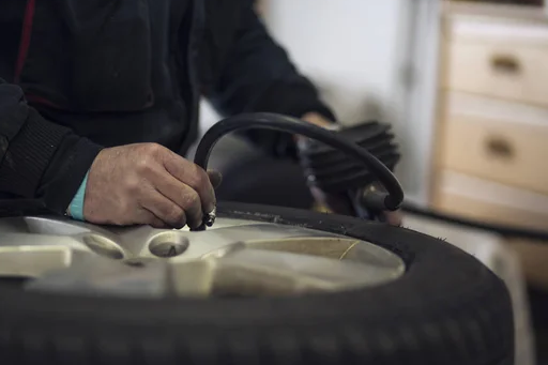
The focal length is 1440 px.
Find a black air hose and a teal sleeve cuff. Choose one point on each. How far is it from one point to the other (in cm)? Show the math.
Black air hose: at (311, 134), depth ≈ 128.3 cm
Teal sleeve cuff: at (78, 201), depth ≈ 130.4 cm
Gap in the image plane ≈ 21.9 cm
Depth gap = 130.4 − 128.3 = 2.1 cm
Straight-line distance = √(gap in the image plane² + depth gap²) = √(21.9² + 2.1²) = 22.0 cm
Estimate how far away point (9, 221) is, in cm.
133.2
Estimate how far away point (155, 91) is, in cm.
153.6
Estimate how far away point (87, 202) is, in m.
1.302
